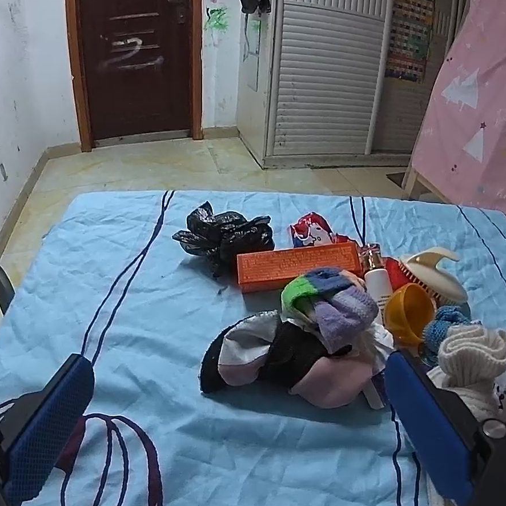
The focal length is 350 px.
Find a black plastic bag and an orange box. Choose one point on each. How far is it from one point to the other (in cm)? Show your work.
Black plastic bag: pixel (213, 236), depth ~ 27.7 cm
Orange box: pixel (267, 269), depth ~ 25.4 cm
Difference in the image plane ~ 4.8 cm
Depth difference = 27.7 - 25.4 = 2.3 cm
Distance = sqrt(difference in the image plane**2 + depth difference**2) = sqrt(4.8**2 + 2.3**2) = 5.3 cm
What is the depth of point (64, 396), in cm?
8.7
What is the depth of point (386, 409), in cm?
19.0
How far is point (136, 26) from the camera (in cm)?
190.5
